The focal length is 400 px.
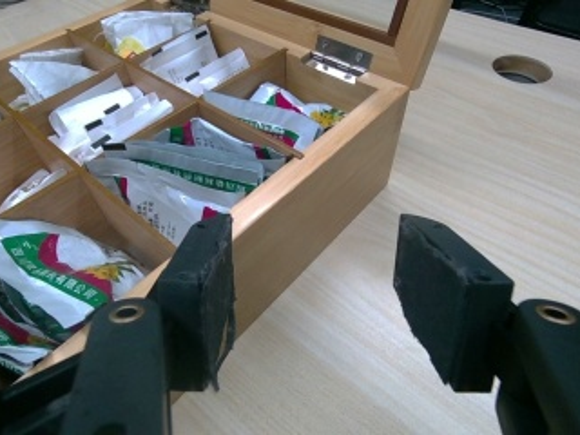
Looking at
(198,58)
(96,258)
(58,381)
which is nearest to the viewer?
(58,381)

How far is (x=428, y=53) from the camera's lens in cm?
20.8

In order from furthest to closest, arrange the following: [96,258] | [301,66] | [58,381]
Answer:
[301,66], [96,258], [58,381]

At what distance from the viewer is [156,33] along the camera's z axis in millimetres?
273

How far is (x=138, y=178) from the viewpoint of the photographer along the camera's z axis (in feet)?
0.579

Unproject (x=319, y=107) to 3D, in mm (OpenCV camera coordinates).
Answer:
(17, -63, 228)

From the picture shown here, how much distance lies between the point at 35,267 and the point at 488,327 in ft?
0.496

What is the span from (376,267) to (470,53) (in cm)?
27.2

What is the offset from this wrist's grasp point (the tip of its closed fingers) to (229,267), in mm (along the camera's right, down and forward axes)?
(-20, 5, -21)

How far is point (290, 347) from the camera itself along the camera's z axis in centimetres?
19.8

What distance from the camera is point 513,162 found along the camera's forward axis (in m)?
0.282

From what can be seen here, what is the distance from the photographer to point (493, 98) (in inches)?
13.08

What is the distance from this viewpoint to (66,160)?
0.178 meters

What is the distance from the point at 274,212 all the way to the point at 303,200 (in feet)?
0.066

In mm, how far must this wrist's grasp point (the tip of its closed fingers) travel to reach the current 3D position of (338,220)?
117

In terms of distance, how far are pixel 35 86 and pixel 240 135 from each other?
12.6 centimetres

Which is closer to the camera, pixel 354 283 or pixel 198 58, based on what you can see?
pixel 354 283

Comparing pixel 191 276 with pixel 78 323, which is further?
pixel 78 323

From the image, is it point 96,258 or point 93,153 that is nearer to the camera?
point 96,258

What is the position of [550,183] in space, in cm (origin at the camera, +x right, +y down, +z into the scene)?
(17.5, -2.3, 26.7)

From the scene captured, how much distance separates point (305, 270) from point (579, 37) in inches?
39.01

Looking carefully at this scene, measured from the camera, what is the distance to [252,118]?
20.2 centimetres

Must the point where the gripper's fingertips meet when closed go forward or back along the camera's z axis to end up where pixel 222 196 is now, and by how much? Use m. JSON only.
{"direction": "forward", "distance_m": 0.051}

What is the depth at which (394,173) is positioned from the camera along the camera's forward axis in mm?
276

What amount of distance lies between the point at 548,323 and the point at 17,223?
0.592 ft

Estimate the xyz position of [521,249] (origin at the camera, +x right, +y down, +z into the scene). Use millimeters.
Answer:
(136, 19, 233)

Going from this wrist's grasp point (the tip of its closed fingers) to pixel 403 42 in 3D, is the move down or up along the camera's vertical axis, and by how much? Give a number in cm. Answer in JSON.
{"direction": "up", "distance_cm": 9.8}
